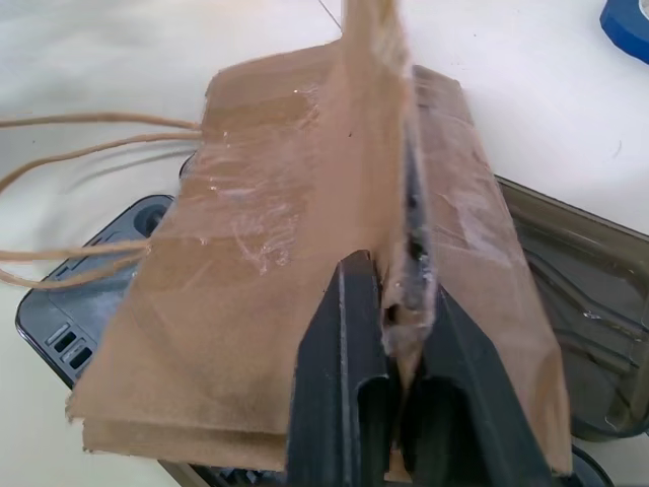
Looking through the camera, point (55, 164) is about 22 cm away.
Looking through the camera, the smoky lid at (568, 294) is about 15 cm away.
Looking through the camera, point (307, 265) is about 11 cm away.
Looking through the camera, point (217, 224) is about 13 cm away.
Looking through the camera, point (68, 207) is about 20 cm away.
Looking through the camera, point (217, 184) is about 15 cm away.
